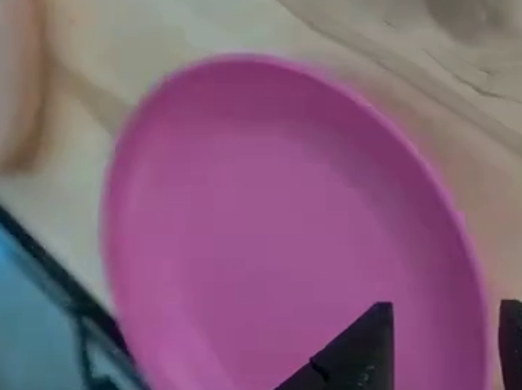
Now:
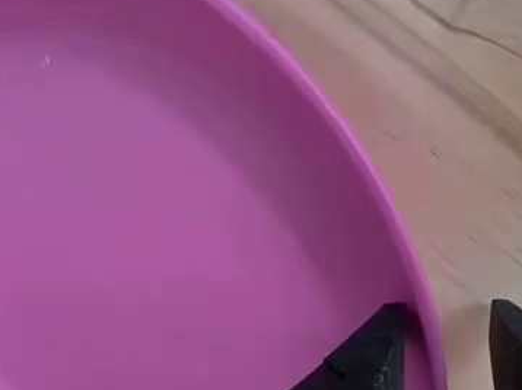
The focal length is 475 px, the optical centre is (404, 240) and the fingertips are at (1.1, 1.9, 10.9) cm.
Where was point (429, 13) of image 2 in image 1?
[470, 85]
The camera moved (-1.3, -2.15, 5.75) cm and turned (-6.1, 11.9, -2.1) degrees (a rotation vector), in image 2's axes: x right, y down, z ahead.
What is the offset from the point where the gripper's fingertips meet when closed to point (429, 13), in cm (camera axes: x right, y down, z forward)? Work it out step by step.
In image 1: (470, 85)
Lens distortion: small
Corrected for the turn = (470, 85) rotated by (6.1, -11.9, 2.1) degrees = (378, 29)
Disparity in x = 378 − 429 = -51 px
Pixels from centre = 378 − 404 = -26 px
Depth = (focal length × move right − pixels from centre × move ahead) ÷ disparity = (475 × (-1.3) − (-26) × 5.75) ÷ (-51) = (-617.5 − (-149.5)) ÷ (-51) = -468 ÷ (-51) = 9.2 cm
Right of the camera = (x − centre x) × depth ÷ focal length = (429 − 404) × 9.2 ÷ 475 = 0.5 cm
Down from the camera = (y − centre y) × depth ÷ focal length = (13 − 240) × 9.2 ÷ 475 = -4.4 cm
From the fingertips = (right, down, depth) − fingertips = (0.5, -4.4, 9.2) − (1.1, 1.9, 10.9) = (-0.6, -6.3, -1.7) cm
Between the fingers? no
